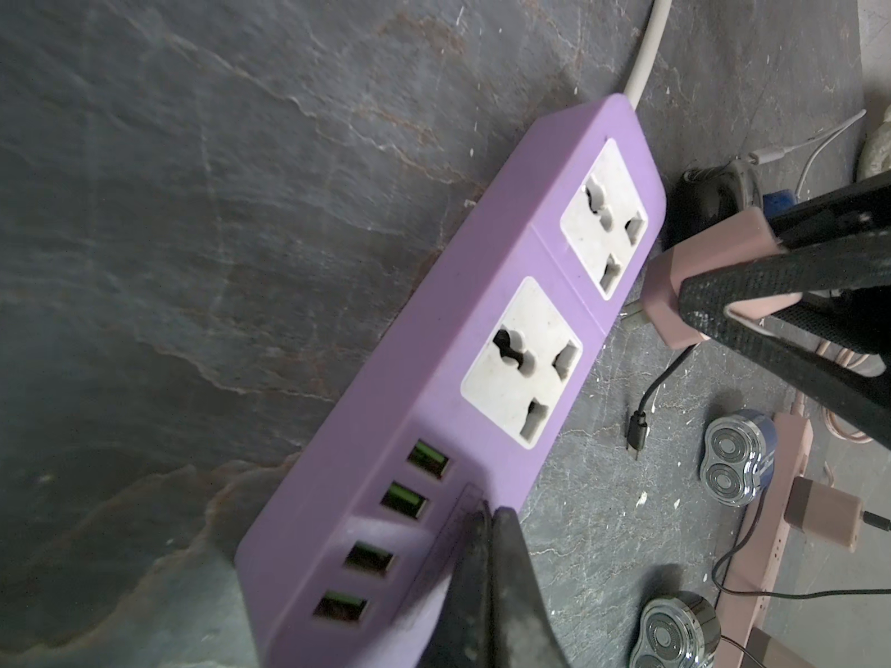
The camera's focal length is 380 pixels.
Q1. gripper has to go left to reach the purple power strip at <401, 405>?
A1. yes

